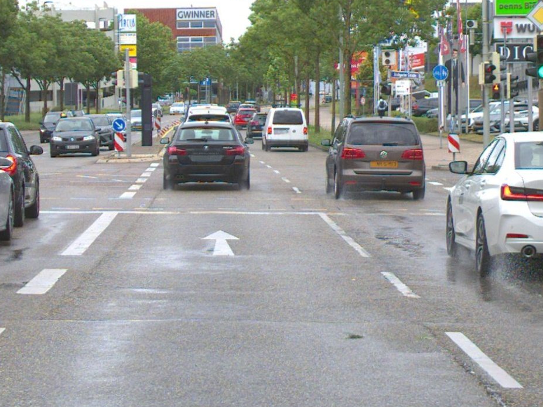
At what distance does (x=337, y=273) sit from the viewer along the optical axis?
797 inches

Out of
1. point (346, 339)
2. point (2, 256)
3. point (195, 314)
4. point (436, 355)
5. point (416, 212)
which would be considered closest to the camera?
point (436, 355)

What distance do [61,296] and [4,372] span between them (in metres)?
5.27

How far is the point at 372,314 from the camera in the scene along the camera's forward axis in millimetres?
16017

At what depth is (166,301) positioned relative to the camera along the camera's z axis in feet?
55.9

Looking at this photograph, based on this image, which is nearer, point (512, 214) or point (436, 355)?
point (436, 355)

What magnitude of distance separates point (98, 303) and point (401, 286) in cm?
329

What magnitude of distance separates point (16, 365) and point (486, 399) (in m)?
3.06

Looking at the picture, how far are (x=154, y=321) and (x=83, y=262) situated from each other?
649 cm

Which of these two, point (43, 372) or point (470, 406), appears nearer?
point (470, 406)

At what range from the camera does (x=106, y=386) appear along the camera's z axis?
11.7m

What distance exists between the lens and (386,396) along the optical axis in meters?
11.2

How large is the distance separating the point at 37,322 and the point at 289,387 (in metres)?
3.99

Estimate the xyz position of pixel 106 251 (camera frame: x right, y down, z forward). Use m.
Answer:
(-1.95, 0.56, 23.74)

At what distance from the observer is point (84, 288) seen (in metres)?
18.4

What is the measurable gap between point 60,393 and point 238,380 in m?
1.26

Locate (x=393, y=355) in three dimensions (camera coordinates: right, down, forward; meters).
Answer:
(0.81, 1.00, 13.31)

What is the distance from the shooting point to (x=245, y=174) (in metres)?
41.5

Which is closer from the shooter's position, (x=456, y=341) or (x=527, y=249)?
(x=456, y=341)

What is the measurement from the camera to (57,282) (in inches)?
745

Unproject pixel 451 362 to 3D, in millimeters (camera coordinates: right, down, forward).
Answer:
(1155, 1012, 12942)

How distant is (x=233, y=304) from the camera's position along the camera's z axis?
1690 cm

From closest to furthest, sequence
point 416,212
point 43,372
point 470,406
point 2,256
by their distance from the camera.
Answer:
point 470,406 < point 43,372 < point 2,256 < point 416,212
